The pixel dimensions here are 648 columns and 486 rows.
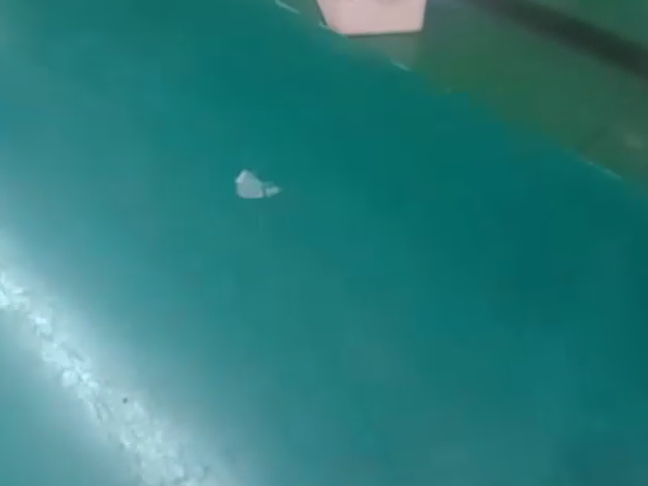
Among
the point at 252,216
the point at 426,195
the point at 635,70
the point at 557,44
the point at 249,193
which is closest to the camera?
the point at 249,193

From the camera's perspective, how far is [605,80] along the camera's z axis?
2.234ft

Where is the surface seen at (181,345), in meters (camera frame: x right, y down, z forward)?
(-0.213, 0.152, 0.987)

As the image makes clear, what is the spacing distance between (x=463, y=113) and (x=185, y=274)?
464 millimetres

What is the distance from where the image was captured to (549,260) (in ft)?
2.438

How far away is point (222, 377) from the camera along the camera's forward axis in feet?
3.166

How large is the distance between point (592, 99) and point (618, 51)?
5.8cm

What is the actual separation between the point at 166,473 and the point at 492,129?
691mm

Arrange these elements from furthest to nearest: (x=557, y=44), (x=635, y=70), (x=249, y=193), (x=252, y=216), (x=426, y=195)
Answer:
(x=252, y=216) > (x=426, y=195) > (x=557, y=44) > (x=635, y=70) > (x=249, y=193)

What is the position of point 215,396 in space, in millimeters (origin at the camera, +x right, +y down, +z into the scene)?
(-159, 224, 972)

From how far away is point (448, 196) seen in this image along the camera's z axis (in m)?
0.840

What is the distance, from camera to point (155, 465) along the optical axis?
1.016 meters

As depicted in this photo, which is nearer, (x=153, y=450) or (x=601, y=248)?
(x=601, y=248)

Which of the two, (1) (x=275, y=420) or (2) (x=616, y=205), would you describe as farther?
(1) (x=275, y=420)

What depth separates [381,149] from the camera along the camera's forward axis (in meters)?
0.885

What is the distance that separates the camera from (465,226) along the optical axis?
2.702 feet

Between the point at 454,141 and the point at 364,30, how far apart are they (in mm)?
257

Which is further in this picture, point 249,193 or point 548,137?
point 548,137

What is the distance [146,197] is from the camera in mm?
1010

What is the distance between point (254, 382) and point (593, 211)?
0.518 metres

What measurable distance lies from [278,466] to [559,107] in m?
0.606

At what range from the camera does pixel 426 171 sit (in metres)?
0.857

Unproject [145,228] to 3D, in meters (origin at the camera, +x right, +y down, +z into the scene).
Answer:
(-0.276, -0.023, 1.018)
